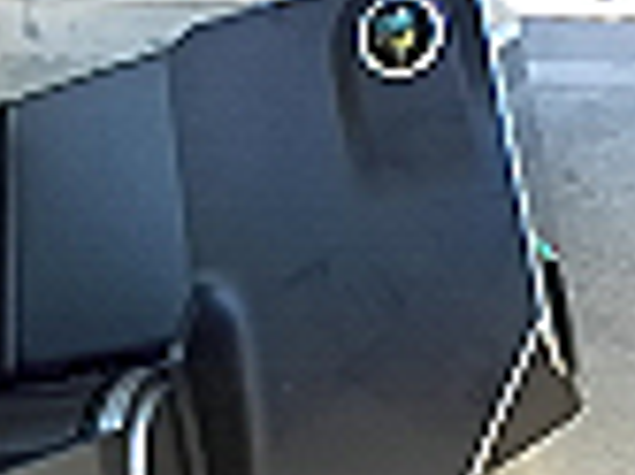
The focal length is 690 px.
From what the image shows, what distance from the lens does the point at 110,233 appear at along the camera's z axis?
0.546m

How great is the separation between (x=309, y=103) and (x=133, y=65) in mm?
176

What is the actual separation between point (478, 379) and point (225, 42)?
0.287 metres

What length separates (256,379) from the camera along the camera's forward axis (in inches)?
17.70

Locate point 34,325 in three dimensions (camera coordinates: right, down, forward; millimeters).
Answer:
(-229, 72, 556)

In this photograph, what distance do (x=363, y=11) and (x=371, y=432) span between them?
0.271 metres

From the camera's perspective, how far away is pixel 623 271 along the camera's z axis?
0.647m

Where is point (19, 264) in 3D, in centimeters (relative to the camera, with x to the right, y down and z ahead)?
(-24.7, 2.3, 57.3)

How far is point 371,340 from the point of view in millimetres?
433

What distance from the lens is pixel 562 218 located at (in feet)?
2.182

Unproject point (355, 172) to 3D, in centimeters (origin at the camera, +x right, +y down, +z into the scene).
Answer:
(2.5, -4.2, 45.3)

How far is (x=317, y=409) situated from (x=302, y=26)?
25.6 cm

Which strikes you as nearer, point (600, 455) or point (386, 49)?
point (386, 49)

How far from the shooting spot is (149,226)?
53.3 centimetres

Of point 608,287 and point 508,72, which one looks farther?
point 608,287

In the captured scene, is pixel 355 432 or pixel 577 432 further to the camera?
pixel 577 432

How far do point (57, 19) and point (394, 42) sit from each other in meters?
0.559

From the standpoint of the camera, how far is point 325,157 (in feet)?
1.514

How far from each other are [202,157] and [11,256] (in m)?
0.205

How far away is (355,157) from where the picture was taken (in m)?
0.454

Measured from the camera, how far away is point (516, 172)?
41.7 cm
